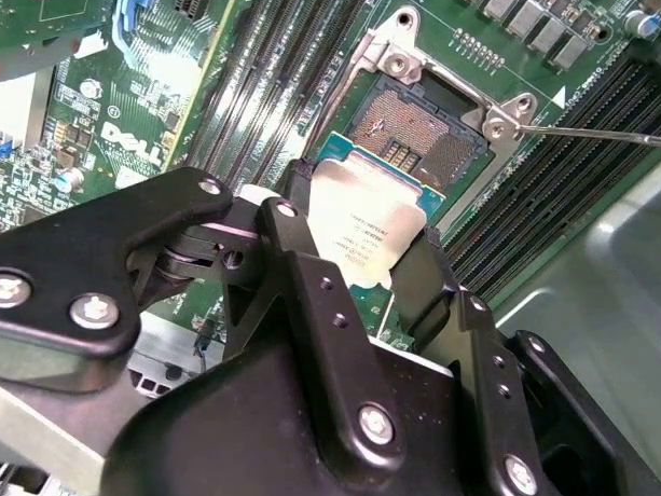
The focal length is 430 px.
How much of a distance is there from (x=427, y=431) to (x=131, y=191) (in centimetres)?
7.5

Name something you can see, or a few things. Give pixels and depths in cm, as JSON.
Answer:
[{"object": "thin locking lever", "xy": [597, 134], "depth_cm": 13.0}, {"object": "cpu", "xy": [355, 214], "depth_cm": 14.5}]

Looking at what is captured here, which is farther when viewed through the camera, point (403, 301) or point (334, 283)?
point (403, 301)

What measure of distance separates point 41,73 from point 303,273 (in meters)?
0.143

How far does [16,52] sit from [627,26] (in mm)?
188

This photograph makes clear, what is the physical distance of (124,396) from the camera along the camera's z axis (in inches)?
2.45

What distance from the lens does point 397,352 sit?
0.297 ft

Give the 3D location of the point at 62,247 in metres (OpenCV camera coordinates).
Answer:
(-0.043, 0.000, 0.067)

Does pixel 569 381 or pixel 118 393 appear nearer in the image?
pixel 118 393

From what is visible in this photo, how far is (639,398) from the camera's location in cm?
14.2

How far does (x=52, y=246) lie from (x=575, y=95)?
0.174m

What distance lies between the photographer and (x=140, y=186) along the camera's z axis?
92mm

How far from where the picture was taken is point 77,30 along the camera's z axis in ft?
0.425

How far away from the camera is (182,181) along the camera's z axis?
0.331 ft

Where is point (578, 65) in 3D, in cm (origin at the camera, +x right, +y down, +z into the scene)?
(9.0, -6.6, 15.3)

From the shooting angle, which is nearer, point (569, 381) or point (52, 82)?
point (569, 381)

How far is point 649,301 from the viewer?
155 mm

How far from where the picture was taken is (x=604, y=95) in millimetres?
156
